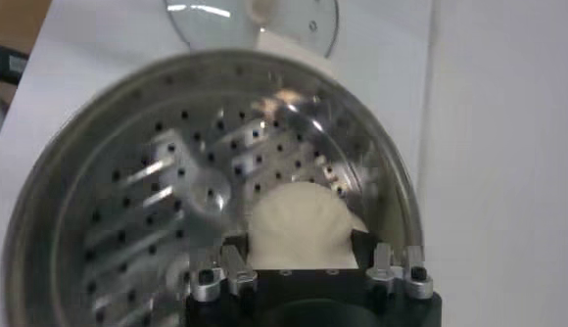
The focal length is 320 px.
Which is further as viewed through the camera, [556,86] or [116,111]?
[556,86]

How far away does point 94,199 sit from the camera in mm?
257

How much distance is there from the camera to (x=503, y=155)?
0.457 metres

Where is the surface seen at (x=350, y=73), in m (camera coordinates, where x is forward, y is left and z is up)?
(0.555, -0.114, 0.154)

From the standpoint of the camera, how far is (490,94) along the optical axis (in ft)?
1.641

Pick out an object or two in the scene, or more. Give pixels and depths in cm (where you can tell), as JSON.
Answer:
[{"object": "glass lid", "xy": [249, 9]}, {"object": "perforated tray", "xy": [167, 195], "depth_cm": 27.9}]

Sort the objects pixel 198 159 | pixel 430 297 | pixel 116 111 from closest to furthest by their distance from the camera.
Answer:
pixel 430 297
pixel 116 111
pixel 198 159

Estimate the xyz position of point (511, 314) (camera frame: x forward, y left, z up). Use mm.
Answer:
(421, -303, -201)

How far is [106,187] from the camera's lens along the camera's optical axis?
10.32 inches

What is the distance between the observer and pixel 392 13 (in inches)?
24.13

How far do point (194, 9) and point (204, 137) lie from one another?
272mm

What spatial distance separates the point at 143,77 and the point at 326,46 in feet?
1.289

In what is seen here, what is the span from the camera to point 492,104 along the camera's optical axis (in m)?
0.493

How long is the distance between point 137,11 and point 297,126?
300mm

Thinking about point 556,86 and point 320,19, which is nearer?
point 556,86

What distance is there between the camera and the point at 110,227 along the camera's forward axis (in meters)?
0.258

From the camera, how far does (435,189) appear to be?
55.0 centimetres

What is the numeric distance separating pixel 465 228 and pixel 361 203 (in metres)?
0.258
